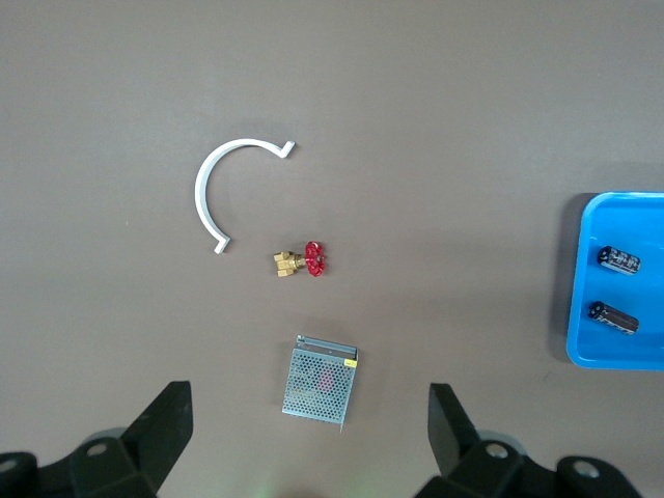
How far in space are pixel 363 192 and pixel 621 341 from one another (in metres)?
0.46

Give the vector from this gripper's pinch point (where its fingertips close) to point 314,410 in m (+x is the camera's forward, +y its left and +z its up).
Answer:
(0.466, 0.022, -0.184)

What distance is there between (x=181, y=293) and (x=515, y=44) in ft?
2.03

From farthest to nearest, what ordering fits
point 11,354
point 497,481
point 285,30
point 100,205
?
point 11,354 → point 100,205 → point 285,30 → point 497,481

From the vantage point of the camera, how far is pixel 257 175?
23.82 inches

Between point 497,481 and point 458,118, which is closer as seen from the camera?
point 497,481

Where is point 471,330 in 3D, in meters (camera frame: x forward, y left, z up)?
(0.631, -0.214, -0.121)

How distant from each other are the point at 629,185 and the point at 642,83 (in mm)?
141

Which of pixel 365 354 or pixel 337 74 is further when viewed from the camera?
pixel 365 354

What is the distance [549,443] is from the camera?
65.8 cm

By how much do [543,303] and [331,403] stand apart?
363 mm

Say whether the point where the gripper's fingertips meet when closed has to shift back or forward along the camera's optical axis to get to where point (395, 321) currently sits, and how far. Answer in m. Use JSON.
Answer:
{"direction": "forward", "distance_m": 0.470}

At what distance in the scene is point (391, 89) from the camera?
0.58m

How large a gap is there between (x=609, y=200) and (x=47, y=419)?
0.96m

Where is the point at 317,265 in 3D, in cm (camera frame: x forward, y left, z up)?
(58.4, 2.5, -1.7)

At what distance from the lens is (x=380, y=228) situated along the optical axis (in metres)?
0.61

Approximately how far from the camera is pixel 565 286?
24.15 inches

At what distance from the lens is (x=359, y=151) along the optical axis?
1.945ft

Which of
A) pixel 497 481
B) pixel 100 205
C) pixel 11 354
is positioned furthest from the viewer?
pixel 11 354

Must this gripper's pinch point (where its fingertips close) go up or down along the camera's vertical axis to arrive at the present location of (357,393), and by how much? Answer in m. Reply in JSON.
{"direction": "down", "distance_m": 0.167}

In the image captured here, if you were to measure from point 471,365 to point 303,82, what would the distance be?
50.6 centimetres

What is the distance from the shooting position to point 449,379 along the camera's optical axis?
64.6 centimetres

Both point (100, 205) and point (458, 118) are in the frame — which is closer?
point (458, 118)

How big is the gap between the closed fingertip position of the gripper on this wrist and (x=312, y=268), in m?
0.42

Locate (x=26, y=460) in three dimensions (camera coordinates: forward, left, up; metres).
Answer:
(0.100, 0.077, -0.051)

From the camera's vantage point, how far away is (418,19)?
22.03 inches

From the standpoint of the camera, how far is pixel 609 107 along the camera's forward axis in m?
0.57
